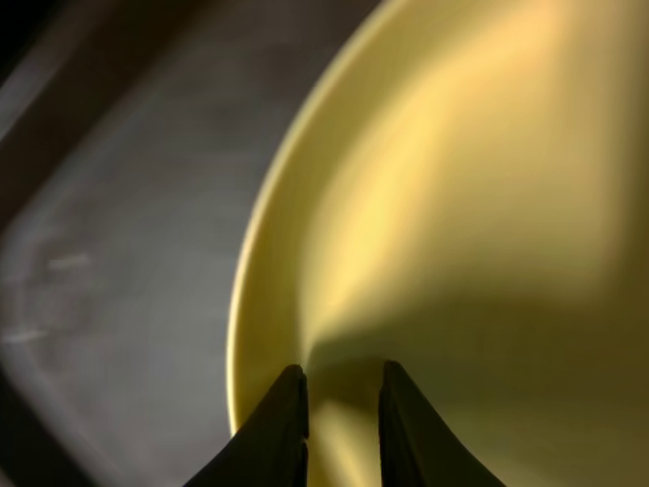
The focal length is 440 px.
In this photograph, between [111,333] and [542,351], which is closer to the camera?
[542,351]

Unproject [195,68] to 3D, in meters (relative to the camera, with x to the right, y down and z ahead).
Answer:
(-0.029, -0.040, 0.100)

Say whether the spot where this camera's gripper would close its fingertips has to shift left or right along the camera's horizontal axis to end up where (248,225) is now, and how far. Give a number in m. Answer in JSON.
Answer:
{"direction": "left", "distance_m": 0.020}

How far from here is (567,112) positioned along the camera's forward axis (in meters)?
0.081

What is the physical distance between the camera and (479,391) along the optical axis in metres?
0.092

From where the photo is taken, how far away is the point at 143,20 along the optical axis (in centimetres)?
9.5

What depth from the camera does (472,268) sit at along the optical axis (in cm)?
8.9

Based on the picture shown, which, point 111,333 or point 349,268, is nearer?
point 349,268

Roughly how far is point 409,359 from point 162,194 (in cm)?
6.9

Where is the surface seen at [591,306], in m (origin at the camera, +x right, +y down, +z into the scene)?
(0.053, 0.013, 0.086)

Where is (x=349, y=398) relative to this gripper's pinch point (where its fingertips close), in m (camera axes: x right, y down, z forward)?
(0.004, 0.000, 0.002)

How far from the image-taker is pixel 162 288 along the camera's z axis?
11.1cm

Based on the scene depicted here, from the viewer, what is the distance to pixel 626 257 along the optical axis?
0.272 feet

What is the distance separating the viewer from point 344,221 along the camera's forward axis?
0.302ft

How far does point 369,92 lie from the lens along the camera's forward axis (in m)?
0.086

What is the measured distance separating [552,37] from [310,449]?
98 millimetres

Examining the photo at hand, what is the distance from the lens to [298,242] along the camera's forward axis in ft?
0.307

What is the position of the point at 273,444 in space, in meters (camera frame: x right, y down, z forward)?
(-0.007, 0.028, 0.061)

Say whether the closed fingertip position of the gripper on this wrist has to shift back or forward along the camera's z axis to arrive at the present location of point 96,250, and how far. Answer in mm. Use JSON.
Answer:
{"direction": "forward", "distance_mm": 18}

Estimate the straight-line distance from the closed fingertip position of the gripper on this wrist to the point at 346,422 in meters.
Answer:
0.008

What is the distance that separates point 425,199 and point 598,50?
4.1 cm

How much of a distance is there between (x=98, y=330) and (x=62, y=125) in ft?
0.173

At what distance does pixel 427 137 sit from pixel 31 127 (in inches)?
3.52
